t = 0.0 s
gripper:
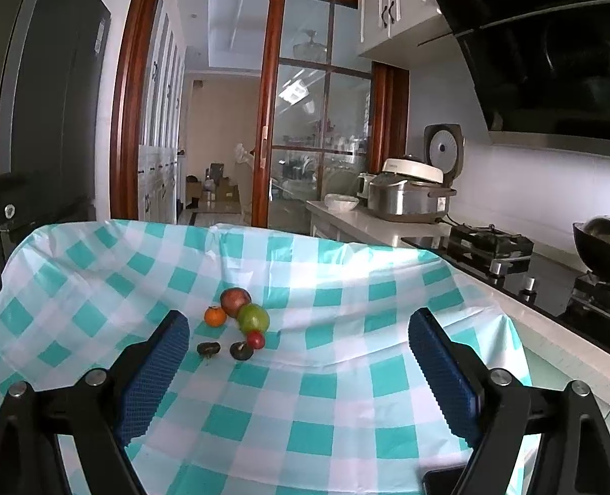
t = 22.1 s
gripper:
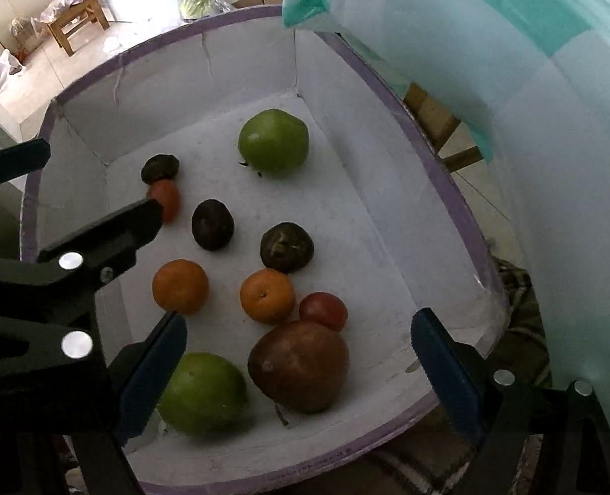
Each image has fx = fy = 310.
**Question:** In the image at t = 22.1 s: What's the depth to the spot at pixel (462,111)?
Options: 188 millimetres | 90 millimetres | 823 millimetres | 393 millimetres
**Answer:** 90 millimetres

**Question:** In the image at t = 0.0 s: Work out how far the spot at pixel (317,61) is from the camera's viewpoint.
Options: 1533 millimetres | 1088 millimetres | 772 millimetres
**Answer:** 1533 millimetres

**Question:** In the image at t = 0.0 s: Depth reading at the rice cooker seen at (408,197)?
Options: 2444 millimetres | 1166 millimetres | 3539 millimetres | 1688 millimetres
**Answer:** 1166 millimetres

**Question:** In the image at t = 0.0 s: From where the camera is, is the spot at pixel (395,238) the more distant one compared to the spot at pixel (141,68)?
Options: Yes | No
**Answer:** No

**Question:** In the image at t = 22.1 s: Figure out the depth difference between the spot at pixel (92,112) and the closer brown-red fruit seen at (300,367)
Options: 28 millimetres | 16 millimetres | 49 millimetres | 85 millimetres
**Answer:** 49 millimetres

